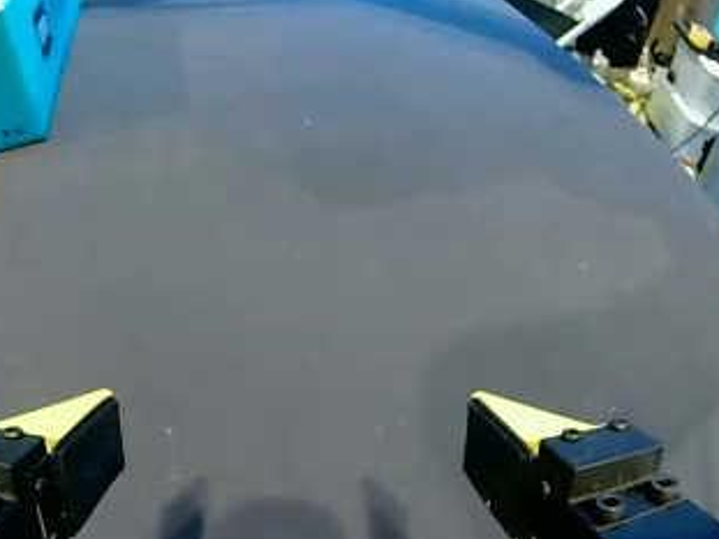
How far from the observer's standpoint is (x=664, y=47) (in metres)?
2.144

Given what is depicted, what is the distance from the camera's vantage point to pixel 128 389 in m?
0.260

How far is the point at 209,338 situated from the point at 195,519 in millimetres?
111

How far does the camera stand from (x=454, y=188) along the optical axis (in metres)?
0.391

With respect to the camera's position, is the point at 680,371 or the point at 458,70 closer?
the point at 680,371

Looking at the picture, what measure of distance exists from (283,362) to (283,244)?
3.57 inches

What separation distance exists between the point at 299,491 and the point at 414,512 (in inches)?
2.48

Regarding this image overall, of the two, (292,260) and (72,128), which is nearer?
(292,260)

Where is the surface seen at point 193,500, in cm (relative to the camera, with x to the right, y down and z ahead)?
(-8.4, 12.6, 22.9)

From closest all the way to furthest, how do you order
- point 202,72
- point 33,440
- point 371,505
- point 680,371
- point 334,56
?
point 33,440, point 371,505, point 680,371, point 202,72, point 334,56

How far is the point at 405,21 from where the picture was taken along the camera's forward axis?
0.575 meters

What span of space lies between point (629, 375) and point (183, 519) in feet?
0.969

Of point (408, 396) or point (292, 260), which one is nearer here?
point (408, 396)

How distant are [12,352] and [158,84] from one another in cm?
31.1

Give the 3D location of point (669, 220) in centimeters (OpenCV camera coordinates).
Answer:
(30.0, -3.7, 40.1)

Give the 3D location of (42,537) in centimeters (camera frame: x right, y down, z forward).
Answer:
(-5.4, 5.1, 6.5)

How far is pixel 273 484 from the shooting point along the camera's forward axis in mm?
242

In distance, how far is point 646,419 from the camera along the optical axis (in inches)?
11.14

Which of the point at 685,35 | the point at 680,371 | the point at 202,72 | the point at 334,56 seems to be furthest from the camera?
the point at 685,35

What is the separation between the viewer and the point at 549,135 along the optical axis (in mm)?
453

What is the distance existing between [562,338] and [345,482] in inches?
6.85

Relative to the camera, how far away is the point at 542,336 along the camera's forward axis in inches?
12.43

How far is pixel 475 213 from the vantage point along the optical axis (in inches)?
14.82
